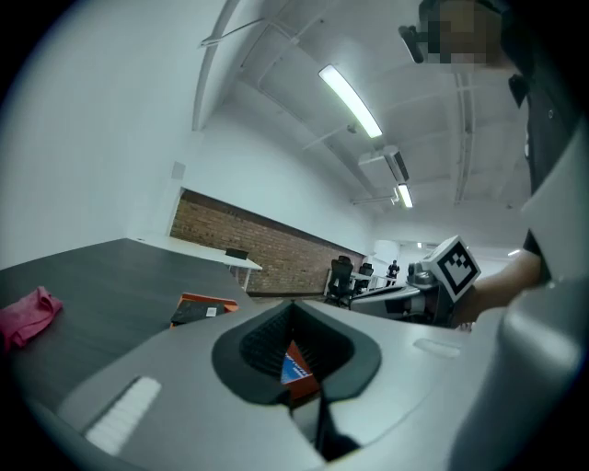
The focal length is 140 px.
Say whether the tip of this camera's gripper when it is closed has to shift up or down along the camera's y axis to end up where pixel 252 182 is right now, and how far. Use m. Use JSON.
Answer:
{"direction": "up", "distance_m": 0.801}

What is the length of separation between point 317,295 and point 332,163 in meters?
2.983

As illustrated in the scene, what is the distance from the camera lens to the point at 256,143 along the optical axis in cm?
190.3

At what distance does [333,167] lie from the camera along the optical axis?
112.30 inches

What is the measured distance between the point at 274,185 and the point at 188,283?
195.0 centimetres

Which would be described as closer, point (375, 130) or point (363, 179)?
point (375, 130)

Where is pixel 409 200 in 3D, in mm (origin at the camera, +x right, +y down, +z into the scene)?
(2727, -776, 2625)

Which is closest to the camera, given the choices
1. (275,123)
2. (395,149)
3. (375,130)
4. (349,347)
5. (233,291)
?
(349,347)

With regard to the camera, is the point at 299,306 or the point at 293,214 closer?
the point at 299,306

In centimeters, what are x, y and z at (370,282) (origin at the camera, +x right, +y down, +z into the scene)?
(232.4, 147.1, 370.4)

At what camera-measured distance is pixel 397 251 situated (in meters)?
5.118

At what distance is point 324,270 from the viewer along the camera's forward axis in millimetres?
3187

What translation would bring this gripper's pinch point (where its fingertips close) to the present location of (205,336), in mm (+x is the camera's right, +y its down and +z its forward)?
(-48, -5, -59)

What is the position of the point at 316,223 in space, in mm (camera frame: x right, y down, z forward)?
(478, -209, 2749)

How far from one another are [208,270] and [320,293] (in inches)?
117.08

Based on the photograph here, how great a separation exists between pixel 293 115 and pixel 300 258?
8.188 ft

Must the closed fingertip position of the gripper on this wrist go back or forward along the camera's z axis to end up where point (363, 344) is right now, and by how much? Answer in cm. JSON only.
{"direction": "back", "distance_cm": 6.3}

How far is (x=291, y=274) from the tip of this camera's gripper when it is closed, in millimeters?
2595

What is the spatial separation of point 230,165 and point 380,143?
2.470m

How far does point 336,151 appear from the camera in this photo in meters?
2.398

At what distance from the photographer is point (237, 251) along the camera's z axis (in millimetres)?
1462

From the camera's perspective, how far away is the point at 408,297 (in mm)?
131

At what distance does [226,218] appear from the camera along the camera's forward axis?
1.860 meters

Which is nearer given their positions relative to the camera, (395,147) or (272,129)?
(395,147)

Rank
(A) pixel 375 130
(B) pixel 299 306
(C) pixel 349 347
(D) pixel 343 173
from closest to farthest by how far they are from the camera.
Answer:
1. (C) pixel 349 347
2. (B) pixel 299 306
3. (A) pixel 375 130
4. (D) pixel 343 173

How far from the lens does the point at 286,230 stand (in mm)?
2475

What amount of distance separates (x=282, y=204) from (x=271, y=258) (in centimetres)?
91.9
